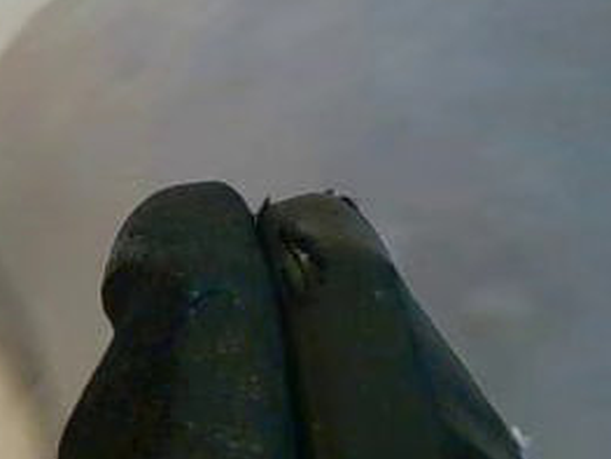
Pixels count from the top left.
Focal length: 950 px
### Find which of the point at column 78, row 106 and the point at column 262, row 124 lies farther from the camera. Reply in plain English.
Of the point at column 78, row 106 and the point at column 262, row 124, the camera is farther from the point at column 78, row 106.

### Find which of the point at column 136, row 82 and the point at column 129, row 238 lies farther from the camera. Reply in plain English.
Of the point at column 136, row 82 and the point at column 129, row 238, the camera is farther from the point at column 136, row 82.

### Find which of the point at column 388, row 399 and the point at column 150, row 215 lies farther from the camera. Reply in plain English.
Of the point at column 388, row 399 and the point at column 150, row 215, the camera is farther from the point at column 150, row 215.

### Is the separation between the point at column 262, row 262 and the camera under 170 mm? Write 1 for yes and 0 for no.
1

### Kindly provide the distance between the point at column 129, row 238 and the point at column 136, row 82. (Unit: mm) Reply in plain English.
The distance of the point at column 129, row 238 from the point at column 136, row 82 is about 218 mm.

